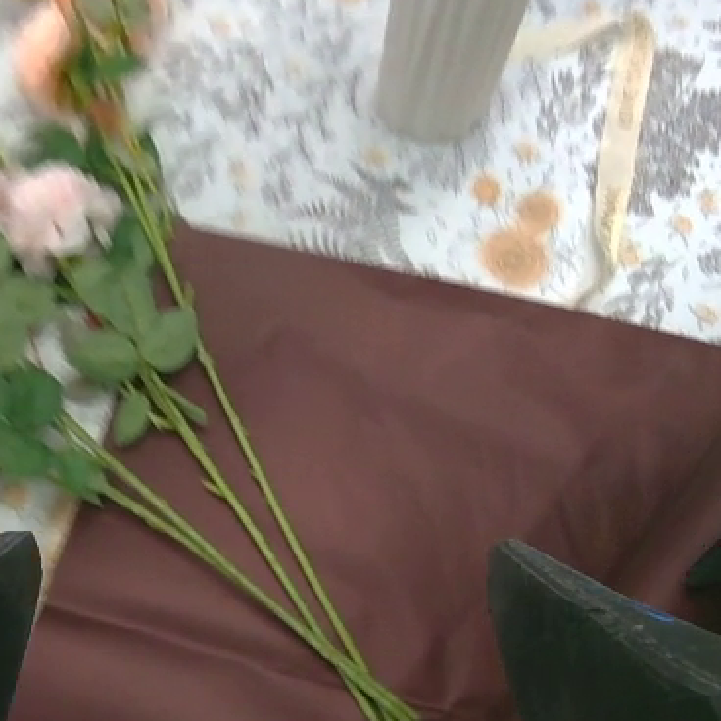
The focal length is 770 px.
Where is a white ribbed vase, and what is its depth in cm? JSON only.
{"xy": [449, 40], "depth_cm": 45.3}
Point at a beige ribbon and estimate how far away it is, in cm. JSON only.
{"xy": [559, 40], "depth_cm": 56.9}
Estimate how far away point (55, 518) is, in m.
0.46
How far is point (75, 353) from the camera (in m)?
0.46
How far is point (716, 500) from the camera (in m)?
0.32
